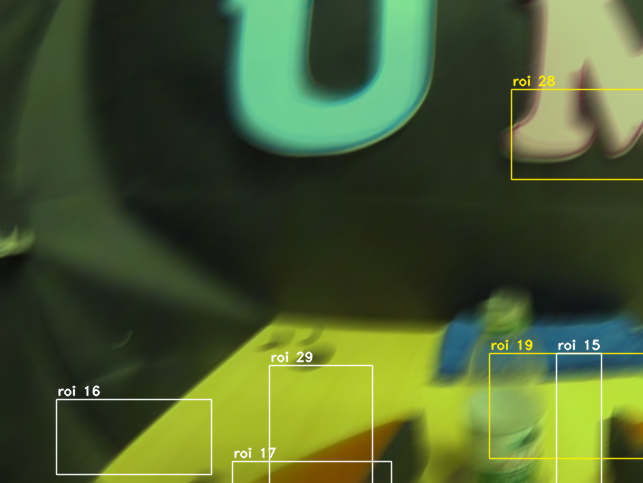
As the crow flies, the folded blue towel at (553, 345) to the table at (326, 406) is 338 millimeters.
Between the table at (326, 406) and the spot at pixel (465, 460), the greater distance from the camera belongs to the table at (326, 406).
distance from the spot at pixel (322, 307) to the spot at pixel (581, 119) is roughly 528 millimeters
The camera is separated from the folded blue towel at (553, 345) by 500 millimeters.
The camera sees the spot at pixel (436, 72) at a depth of 483 millimeters.
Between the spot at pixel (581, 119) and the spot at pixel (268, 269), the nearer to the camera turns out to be the spot at pixel (581, 119).
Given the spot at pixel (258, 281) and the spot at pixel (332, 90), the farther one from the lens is the spot at pixel (258, 281).
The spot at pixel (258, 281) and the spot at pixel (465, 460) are 474 millimeters apart.
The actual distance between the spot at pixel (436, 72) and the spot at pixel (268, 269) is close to 436 millimeters.
